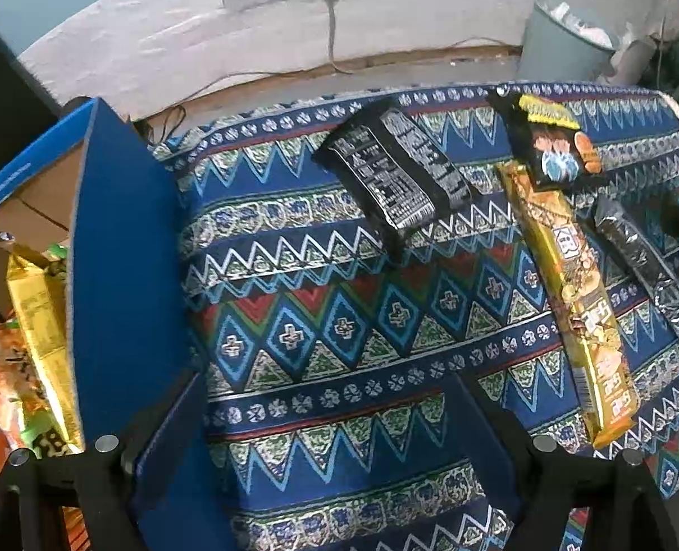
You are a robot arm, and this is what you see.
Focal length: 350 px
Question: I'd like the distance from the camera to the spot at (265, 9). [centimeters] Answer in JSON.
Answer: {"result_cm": 57.8}

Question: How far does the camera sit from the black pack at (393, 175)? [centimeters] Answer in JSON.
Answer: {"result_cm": 21.8}

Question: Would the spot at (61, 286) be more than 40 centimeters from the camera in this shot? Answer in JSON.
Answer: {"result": false}

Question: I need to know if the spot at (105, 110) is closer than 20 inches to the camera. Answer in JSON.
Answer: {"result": true}

